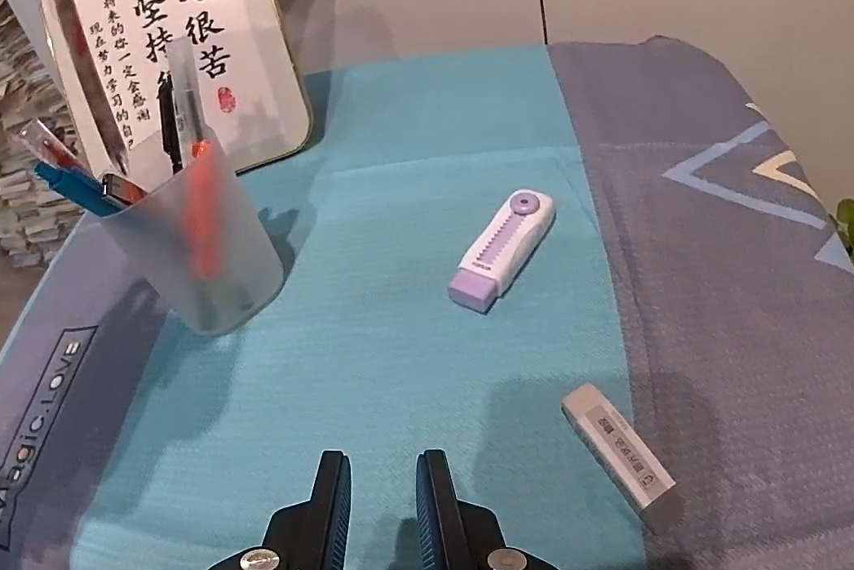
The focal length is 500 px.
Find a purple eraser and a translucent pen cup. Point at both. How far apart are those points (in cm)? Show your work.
Purple eraser: pixel (502, 251), depth ≈ 23.1 cm
Translucent pen cup: pixel (199, 251), depth ≈ 22.4 cm
Offset across the image ≈ 14.3 cm
Depth offset = 23.1 - 22.4 = 0.7 cm
Straight-line distance = sqrt(offset across the image^2 + depth offset^2) = sqrt(14.3^2 + 0.7^2) = 14.3 cm
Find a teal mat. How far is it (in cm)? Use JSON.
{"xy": [391, 365], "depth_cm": 22.6}
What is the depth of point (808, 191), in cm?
21.9
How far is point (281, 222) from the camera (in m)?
0.311
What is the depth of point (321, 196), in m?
0.316
